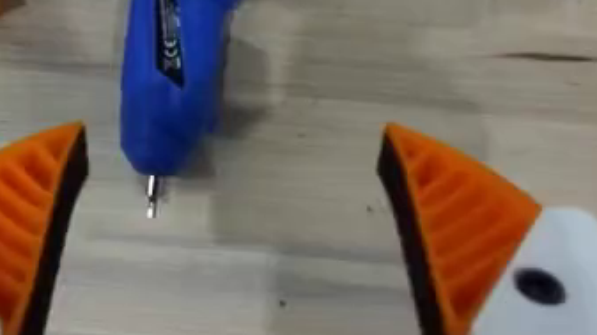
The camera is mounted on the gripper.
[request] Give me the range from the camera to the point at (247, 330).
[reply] ~38.1 cm
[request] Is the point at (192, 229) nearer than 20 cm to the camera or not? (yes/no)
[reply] no
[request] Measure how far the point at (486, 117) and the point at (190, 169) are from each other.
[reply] ~16.4 cm
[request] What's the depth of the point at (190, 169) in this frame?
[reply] ~35.6 cm
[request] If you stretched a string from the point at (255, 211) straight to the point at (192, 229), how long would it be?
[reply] ~3.7 cm
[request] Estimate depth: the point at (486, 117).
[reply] ~36.9 cm
